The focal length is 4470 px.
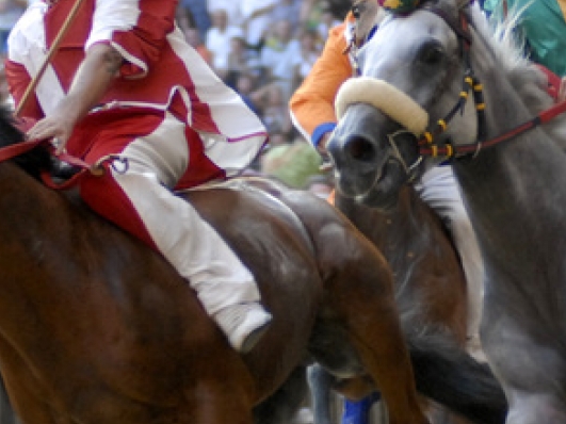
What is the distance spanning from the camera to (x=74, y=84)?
14113 millimetres

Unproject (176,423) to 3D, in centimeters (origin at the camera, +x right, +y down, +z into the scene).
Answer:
(-32, 65, 1370)

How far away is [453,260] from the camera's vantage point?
712 inches

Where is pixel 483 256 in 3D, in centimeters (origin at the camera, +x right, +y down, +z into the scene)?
(54, 12, 1217)

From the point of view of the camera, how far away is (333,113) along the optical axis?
18.3 m

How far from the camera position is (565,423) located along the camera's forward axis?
39.2 ft

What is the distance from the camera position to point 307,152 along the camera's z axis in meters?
25.5

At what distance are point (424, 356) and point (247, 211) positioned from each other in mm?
1086

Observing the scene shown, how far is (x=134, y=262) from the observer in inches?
536

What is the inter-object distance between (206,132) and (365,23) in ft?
8.81

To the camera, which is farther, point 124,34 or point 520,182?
point 124,34

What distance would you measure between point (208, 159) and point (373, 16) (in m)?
2.79

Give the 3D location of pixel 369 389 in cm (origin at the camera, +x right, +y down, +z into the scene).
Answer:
(31, 64, 1608)

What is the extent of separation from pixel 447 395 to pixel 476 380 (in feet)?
0.58

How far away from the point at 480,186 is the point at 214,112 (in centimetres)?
352

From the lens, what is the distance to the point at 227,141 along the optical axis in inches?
608

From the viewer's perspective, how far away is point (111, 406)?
13.3 meters

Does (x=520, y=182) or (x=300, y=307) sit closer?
(x=520, y=182)

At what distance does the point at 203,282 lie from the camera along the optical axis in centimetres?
1363

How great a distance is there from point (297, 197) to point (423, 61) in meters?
4.24
